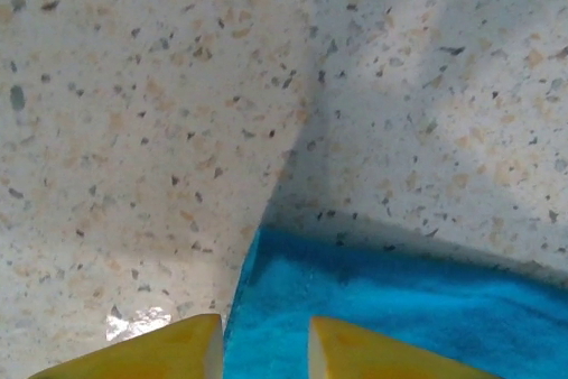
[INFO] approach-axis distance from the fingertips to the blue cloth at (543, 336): 13 millimeters
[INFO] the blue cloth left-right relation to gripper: Right
